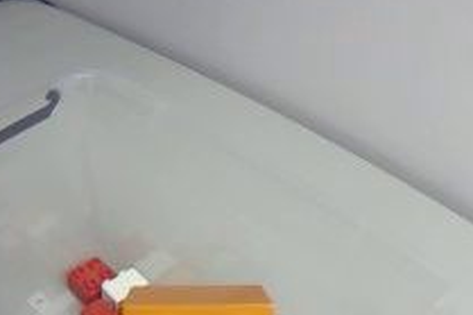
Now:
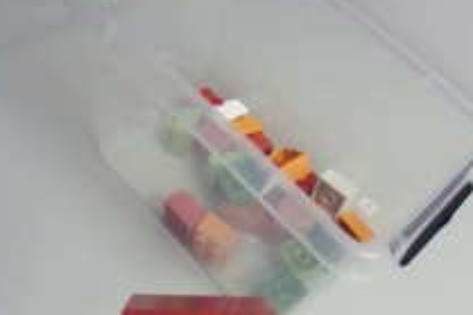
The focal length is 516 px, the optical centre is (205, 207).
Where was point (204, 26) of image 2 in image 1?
[72, 187]
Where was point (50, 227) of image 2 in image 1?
out of view
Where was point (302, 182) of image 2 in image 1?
out of view
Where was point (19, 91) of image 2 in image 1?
out of view
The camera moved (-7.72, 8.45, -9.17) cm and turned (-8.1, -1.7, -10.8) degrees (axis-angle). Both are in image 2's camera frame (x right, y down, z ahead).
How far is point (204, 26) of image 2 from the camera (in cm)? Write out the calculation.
Same point in image 1: (72, 187)
Lens distortion: too large to triangulate
Depth ≈ 45.9 cm
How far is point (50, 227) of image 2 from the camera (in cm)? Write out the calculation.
Same point in image 1: out of view, so can't triangulate
Depth ≈ 41.6 cm
